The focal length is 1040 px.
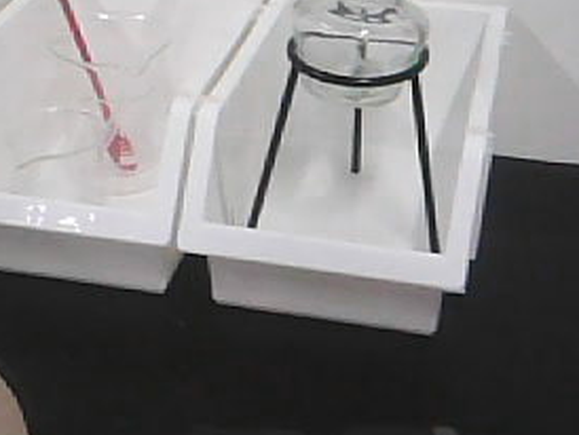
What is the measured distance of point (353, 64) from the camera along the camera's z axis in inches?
22.37

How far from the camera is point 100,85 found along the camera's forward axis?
0.699 metres

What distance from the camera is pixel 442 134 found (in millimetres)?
630

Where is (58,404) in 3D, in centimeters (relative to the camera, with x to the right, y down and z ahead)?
(-11.8, 9.6, 53.9)

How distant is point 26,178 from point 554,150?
36.4 centimetres

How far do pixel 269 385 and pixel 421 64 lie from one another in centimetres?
19.5

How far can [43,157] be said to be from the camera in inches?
26.03

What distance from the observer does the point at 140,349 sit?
0.572 metres

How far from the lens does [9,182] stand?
64.2 centimetres

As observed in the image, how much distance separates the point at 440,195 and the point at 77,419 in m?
0.234

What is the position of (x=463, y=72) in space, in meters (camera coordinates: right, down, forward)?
(0.113, -0.094, 0.675)

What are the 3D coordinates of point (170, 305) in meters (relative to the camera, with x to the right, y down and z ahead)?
(-0.068, 0.051, 0.604)

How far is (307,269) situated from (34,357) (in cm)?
15.5

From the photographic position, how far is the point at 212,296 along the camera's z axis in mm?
608

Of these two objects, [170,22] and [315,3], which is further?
[170,22]

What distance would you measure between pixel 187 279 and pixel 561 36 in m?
0.298

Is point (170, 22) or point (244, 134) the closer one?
point (244, 134)

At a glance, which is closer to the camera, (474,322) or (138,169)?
(474,322)

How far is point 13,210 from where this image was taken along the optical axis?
22.77 inches

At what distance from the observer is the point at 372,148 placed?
2.353ft

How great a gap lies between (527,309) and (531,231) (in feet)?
0.273
